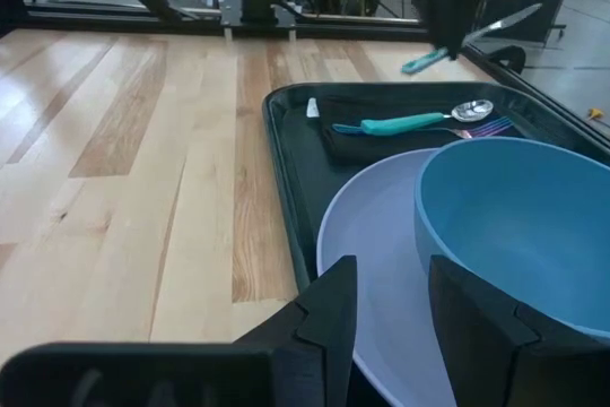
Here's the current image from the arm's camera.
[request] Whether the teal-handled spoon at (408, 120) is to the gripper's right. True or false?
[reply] True
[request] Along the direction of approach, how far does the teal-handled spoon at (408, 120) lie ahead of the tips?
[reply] 32.8 cm
